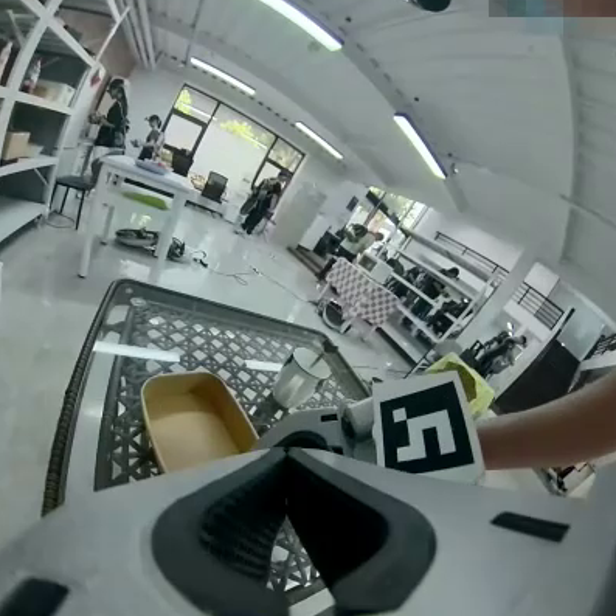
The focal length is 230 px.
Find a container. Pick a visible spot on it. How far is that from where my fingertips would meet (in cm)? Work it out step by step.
Where the fingertips would meet: pixel (298, 444), depth ≈ 11.0 cm
Container: pixel (194, 419), depth ≈ 28.4 cm
Forward = object depth − fingertip depth = 28.4 − 11.0 = 17.4 cm
Right of the fingertips ≈ -12.1 cm
Down from the fingertips ≈ 5.5 cm
Total distance = √(forward² + right² + down²) = √(17.4² + (-12.1)² + 5.5²) = 21.9 cm
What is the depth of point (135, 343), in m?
0.346
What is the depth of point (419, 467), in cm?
11.3
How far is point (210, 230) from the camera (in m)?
3.751
